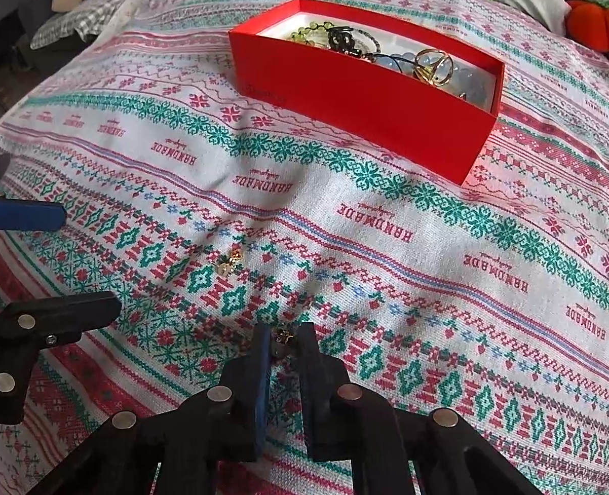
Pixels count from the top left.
Operator: Compute the depth of point <429, 192> in camera coordinates. (in centimetres)
Robot: 15.8 cm
Operator: Taking 7.5 cm as the threshold, is point <269, 301> beyond it from the camera?
Robot: yes
Operator: So how far away from us is point <65, 100> in this picture in centimetres?
Robot: 23.1 cm
Operator: Need depth of point <37, 180> from the camera. (in centimetres)
Robot: 18.1 cm
Operator: I need to know: is point <67, 32> nearer the camera than point <284, 267> is?
Robot: no
